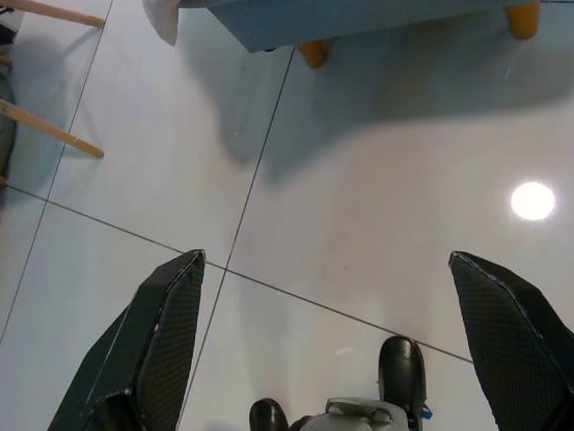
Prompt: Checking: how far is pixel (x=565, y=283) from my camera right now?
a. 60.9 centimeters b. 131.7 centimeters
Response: a. 60.9 centimeters

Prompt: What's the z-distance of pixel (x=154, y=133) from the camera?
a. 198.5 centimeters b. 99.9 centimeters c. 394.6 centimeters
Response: b. 99.9 centimeters

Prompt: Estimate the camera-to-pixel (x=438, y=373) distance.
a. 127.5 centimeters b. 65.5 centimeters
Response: b. 65.5 centimeters

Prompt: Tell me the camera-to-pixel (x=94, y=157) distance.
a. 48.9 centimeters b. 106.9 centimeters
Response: b. 106.9 centimeters

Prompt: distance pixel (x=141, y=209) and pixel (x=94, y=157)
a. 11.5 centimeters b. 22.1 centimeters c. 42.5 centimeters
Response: b. 22.1 centimeters

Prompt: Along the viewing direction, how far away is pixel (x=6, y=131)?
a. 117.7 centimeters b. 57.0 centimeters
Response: a. 117.7 centimeters

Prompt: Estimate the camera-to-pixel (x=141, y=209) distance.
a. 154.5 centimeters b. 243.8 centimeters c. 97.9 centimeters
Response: c. 97.9 centimeters

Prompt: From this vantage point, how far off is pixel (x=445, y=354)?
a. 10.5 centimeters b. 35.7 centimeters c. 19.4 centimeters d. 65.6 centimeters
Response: d. 65.6 centimeters

